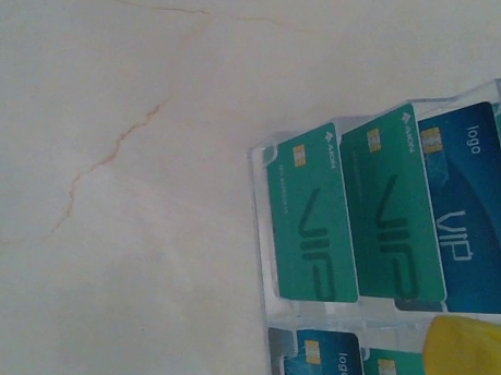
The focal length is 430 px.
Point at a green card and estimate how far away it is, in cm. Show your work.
Location: (306, 181)
Opposite edges: (298, 137), (319, 300)
Size in pixels = √((319 - 298)² + (300 - 137)²) = 164 px
Actual size ≈ 8.4 cm
Distance = focal length · actual size / size in pixels = 430 · 8.4 / 164 = 22.0 cm
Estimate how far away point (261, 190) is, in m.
0.25
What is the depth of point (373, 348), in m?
0.20
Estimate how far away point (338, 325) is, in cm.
20.8
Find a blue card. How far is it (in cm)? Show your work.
Location: (486, 273)
Opposite edges: (457, 110), (491, 312)
Size in pixels = √((491 - 457)² + (312 - 110)²) = 205 px
Actual size ≈ 8.4 cm
Distance = focal length · actual size / size in pixels = 430 · 8.4 / 205 = 17.6 cm
